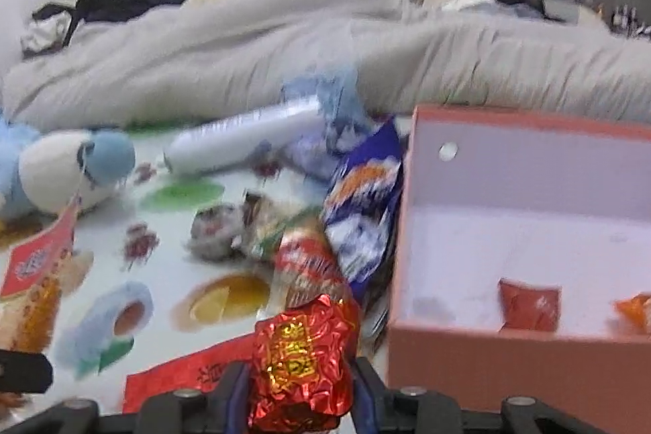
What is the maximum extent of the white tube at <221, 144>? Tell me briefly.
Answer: About 218 millimetres, I think.
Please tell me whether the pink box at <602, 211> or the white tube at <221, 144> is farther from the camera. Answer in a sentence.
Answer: The white tube, it's more distant.
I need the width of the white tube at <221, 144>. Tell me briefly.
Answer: 62 millimetres
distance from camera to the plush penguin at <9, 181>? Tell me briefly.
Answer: 546 millimetres, roughly.
